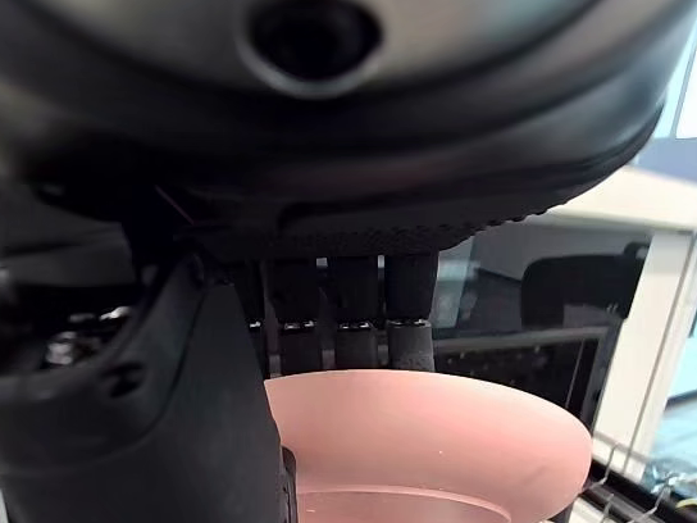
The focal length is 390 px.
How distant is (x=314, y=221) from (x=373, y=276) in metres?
0.059

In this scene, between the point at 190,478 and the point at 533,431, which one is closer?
the point at 190,478

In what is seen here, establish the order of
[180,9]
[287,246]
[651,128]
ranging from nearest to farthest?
1. [180,9]
2. [651,128]
3. [287,246]

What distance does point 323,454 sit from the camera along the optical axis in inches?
3.95

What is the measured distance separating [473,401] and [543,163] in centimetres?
6.9

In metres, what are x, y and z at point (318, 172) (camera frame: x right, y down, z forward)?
(-0.004, -0.013, 0.057)

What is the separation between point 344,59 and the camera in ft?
0.157

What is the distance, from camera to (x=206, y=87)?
4.7 centimetres

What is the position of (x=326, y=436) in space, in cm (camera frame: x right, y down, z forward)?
(-0.6, 4.6, 10.0)

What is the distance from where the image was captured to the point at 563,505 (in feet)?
0.403

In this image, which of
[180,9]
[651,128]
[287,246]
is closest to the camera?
[180,9]

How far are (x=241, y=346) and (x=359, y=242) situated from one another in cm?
4.2

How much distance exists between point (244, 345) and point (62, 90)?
4.4 centimetres

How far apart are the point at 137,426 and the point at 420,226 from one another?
0.058m

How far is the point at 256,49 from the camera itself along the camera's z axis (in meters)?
0.045

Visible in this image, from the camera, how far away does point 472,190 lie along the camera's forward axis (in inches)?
2.52

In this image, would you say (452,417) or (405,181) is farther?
(452,417)

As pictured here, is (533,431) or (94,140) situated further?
(533,431)

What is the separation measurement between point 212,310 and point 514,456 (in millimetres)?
94

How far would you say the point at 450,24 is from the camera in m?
0.046

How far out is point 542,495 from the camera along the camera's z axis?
115mm

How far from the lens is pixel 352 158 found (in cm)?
5.5

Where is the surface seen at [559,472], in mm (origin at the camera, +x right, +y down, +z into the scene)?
(61, 62, 112)
